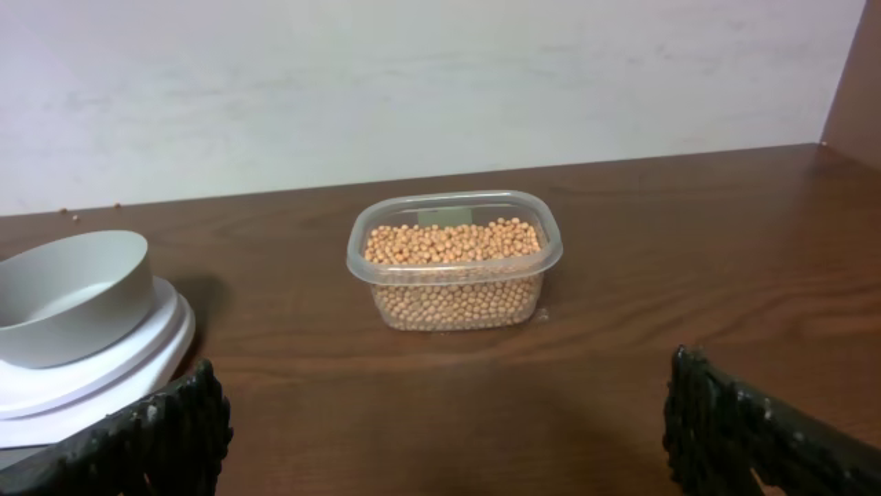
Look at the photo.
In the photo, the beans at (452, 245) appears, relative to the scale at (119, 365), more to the right.
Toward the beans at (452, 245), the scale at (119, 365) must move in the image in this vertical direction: up.
